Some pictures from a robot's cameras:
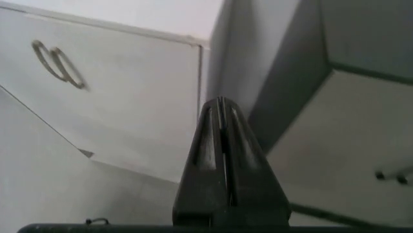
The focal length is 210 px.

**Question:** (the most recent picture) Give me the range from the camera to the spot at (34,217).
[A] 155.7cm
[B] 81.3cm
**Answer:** B

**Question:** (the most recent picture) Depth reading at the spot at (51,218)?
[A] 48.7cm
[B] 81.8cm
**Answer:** B

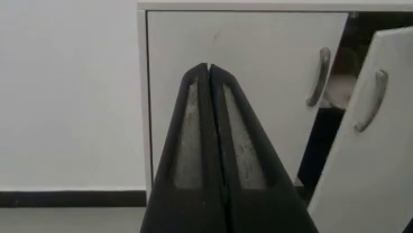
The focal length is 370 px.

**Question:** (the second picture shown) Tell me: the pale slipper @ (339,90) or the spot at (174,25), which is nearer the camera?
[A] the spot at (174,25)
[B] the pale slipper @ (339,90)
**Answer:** A

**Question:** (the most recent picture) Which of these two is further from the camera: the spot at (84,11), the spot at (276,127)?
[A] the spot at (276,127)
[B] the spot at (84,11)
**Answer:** B

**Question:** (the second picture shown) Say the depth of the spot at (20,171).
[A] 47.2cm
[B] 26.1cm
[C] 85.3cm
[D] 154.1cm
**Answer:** C

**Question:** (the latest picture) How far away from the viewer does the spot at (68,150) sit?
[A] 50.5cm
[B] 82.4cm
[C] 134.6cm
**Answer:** B

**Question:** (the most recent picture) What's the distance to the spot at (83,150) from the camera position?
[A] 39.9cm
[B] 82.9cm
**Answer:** B

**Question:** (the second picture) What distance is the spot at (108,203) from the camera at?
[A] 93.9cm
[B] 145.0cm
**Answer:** A

